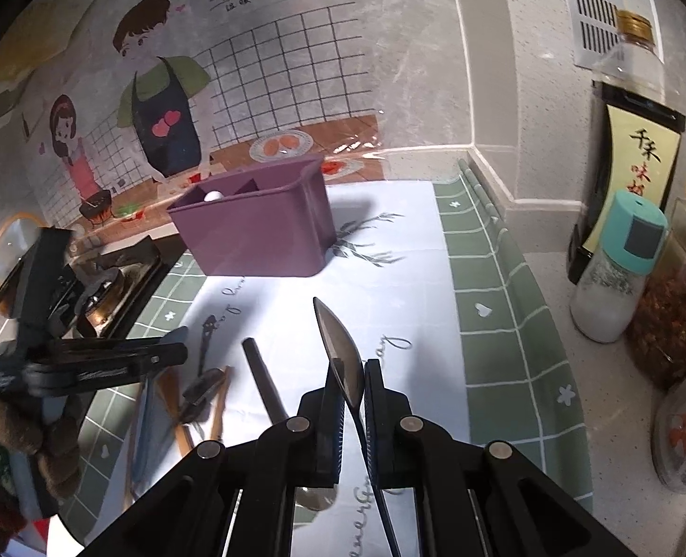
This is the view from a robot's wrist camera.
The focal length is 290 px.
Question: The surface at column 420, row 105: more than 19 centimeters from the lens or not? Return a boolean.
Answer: True

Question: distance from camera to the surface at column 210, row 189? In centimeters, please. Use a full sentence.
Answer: The surface at column 210, row 189 lies at roughly 35.1 centimeters from the camera.

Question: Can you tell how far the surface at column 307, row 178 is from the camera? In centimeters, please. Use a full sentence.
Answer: The depth of the surface at column 307, row 178 is 26.1 centimeters.

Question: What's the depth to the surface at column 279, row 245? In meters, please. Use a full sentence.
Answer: The camera sees the surface at column 279, row 245 at a depth of 0.291 meters.

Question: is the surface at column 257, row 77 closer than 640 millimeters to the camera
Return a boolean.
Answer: True

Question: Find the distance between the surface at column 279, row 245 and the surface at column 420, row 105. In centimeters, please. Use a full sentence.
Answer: Measured in 3D, the distance from the surface at column 279, row 245 to the surface at column 420, row 105 is 30.0 centimeters.

